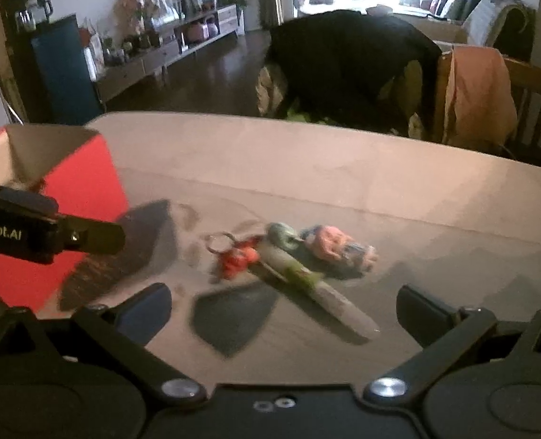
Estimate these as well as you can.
1. farther from camera: the spot at pixel (x=28, y=13) than the spot at pixel (x=29, y=166)?
1: No
2: Yes
2: Yes
2. Estimate depth: the spot at pixel (x=527, y=207).
1: 14.3 inches
2: 23.5 inches
3: 63.6 inches
4: 38.7 inches
1: 14.3 inches
3. Say which is nearer to the lens: the spot at pixel (x=329, y=132) or the spot at pixel (x=492, y=247).
1: the spot at pixel (x=492, y=247)
2: the spot at pixel (x=329, y=132)
1: the spot at pixel (x=492, y=247)
4. Is the spot at pixel (x=216, y=329) more than 20 inches from where the picture was taken?
1: Yes
2: No
2: No
5. In this photo, does the spot at pixel (x=289, y=328) lie less than 6 inches from the point the shot was taken from?
1: No
2: Yes
1: No
6. Length of the straight line joining the spot at pixel (x=29, y=166) and the spot at pixel (x=216, y=329)?
1: 9.9 inches
2: 17.7 inches
2: 17.7 inches
